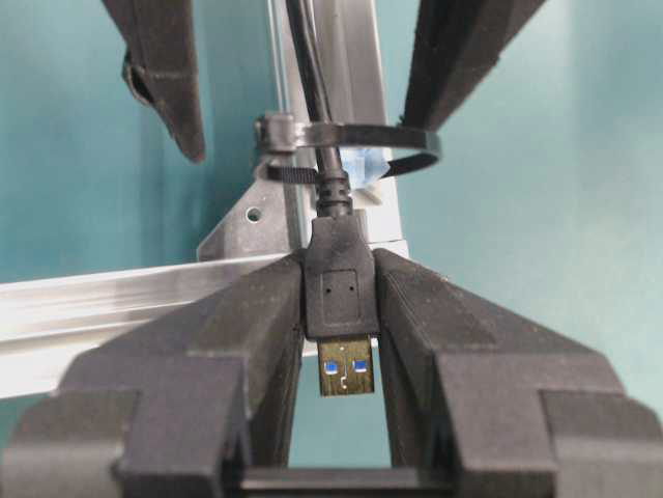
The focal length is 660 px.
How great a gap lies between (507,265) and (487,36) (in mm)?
131

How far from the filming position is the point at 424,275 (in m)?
0.121

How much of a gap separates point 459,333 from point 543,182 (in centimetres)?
15.6

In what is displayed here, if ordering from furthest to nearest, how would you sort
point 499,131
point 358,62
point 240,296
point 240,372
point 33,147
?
point 499,131
point 33,147
point 358,62
point 240,296
point 240,372

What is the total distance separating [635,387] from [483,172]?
0.306 ft

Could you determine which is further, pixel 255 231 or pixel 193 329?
pixel 255 231

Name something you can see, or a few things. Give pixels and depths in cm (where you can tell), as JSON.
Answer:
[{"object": "plug", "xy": [340, 291], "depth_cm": 12.9}, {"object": "wire", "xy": [316, 105]}]

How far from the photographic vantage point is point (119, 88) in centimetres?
21.0

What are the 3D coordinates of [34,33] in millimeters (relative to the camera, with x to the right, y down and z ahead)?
(-90, -67, 208)

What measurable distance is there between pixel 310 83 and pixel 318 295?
0.046 m

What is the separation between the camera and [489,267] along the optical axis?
8.92 inches

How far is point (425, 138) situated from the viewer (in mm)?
137

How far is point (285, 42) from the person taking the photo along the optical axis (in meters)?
0.203

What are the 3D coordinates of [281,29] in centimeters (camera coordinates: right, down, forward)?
(-1.2, -6.7, 20.5)

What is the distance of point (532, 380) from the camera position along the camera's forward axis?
8.0cm

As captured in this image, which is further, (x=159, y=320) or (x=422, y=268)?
(x=422, y=268)

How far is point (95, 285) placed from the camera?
0.583 ft

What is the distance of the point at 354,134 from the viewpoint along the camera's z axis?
0.408 ft
